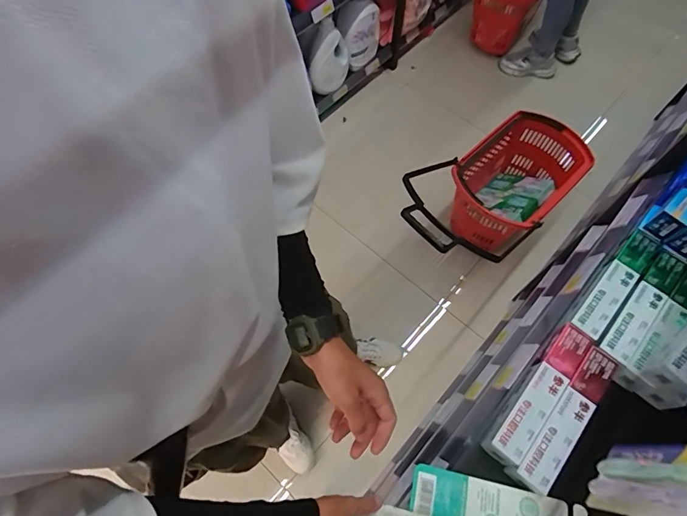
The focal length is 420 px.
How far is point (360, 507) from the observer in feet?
1.703

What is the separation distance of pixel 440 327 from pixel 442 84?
1.166 m

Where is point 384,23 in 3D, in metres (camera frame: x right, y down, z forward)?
(0.174, -0.997, 1.789)

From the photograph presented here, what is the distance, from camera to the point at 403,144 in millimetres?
1891

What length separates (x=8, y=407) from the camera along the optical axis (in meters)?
0.231

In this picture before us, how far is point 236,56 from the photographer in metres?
0.285

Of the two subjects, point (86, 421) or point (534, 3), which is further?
point (534, 3)

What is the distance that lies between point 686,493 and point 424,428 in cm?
99.7

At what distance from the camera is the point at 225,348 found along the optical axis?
360 mm

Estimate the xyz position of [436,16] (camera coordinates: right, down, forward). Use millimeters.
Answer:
(450, -1171, 2044)

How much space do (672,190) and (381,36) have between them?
144.2 centimetres

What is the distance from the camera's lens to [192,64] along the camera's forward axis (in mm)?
253

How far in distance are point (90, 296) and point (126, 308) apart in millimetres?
28

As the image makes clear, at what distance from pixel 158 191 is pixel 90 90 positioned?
0.061 meters

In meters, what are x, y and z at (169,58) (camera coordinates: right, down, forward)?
(-0.097, -0.111, 0.234)

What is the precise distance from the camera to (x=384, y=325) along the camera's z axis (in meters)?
1.567

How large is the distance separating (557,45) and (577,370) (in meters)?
1.892

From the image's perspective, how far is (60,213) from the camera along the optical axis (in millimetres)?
200

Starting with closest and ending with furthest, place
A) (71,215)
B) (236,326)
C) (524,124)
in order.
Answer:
(71,215), (236,326), (524,124)

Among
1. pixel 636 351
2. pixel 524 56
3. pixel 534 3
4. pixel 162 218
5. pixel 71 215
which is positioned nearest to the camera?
pixel 71 215

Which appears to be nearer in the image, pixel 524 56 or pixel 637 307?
pixel 637 307

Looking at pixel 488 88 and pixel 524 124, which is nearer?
pixel 524 124

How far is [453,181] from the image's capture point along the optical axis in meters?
1.336
